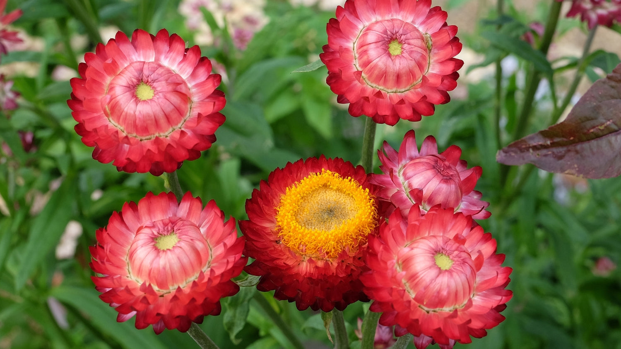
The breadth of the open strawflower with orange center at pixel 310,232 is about 4.9 cm.
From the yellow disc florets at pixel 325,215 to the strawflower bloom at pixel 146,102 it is 6.6 cm.
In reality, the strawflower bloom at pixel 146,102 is 4.8 cm wide.
